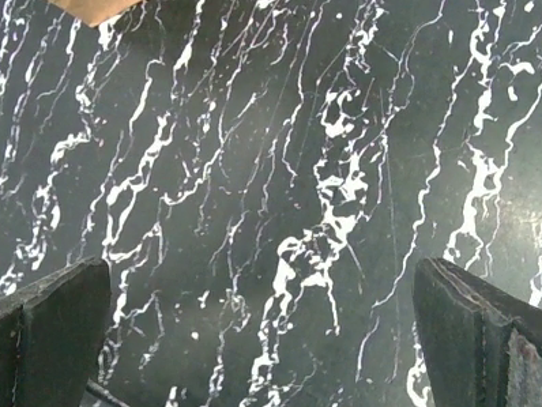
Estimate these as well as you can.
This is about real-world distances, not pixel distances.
spatial distance the spot at (255,143) to the spot at (300,373): 20.6 centimeters.
the spot at (255,143) camera depth: 49.3 centimeters.
camera proximity the spot at (317,326) vs the spot at (76,347): The spot at (76,347).
the spot at (492,260) observed depth: 38.0 centimeters.
estimated 3D distance, the spot at (241,228) to the spot at (406,230): 15.1 centimeters.
the spot at (406,230) vs the spot at (241,228) closest: The spot at (406,230).
the spot at (300,373) distance from lens: 43.9 centimeters.
